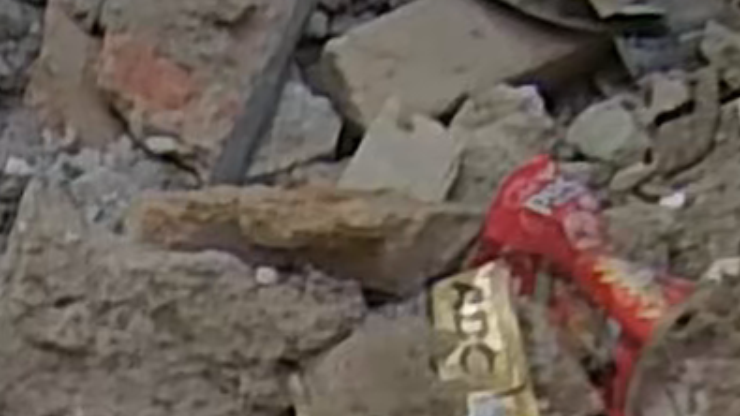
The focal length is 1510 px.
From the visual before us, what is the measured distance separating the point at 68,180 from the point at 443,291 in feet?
0.78

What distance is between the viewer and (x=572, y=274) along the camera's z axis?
61.4cm

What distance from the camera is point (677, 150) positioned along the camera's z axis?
2.393ft

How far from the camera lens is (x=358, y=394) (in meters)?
0.62

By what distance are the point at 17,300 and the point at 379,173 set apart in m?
0.19

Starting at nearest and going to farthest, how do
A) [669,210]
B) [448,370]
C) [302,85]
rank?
[448,370]
[669,210]
[302,85]

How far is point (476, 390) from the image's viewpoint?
1.948ft

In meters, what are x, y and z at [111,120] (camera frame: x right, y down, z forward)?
(-0.135, -0.046, 0.783)

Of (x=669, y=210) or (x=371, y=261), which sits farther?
(x=669, y=210)

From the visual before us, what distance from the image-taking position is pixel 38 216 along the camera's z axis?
0.63 meters

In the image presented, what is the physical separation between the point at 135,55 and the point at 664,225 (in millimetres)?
284

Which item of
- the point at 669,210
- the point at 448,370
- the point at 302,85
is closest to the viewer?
the point at 448,370

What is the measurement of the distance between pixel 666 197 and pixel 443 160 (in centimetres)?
10.4

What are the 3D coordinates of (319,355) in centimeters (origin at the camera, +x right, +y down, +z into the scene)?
(-2.1, 6.2, 63.4)

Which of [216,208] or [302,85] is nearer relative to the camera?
[216,208]

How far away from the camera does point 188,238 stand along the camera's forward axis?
2.092 feet

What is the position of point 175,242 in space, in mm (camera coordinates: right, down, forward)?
(-83, 15, 642)

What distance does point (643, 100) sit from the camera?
2.472 ft

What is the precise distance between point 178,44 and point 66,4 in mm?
69

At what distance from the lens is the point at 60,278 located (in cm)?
62.9

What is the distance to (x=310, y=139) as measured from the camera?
30.61 inches

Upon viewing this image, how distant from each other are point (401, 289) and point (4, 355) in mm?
175

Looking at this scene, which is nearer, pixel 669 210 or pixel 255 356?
pixel 255 356
